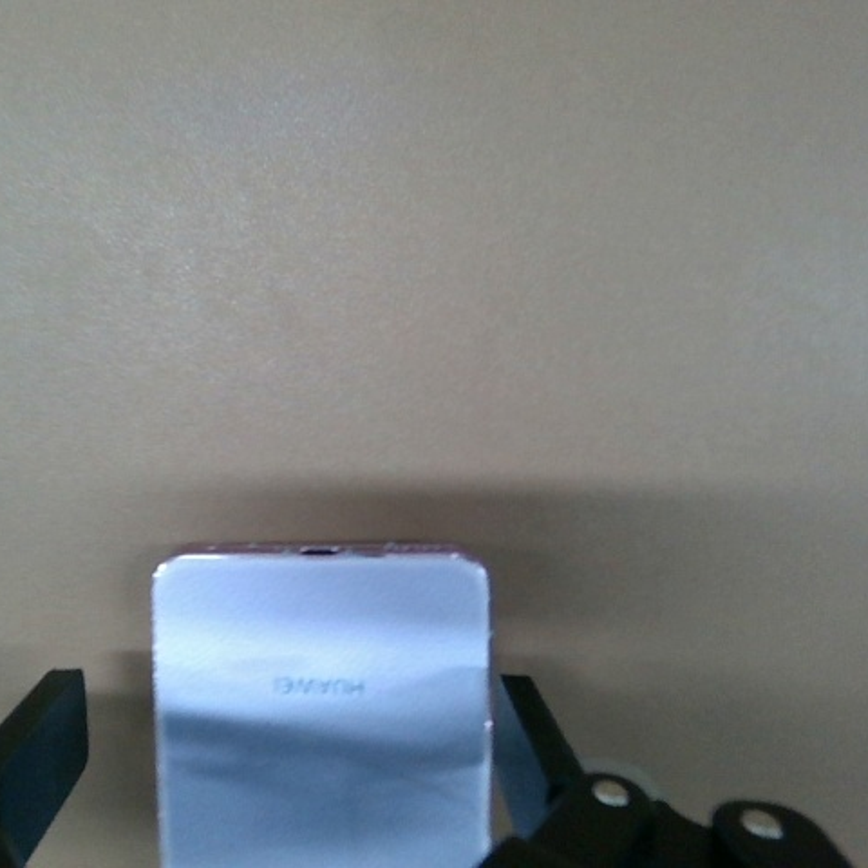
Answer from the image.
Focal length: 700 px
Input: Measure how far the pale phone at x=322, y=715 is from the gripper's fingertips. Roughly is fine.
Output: 19mm
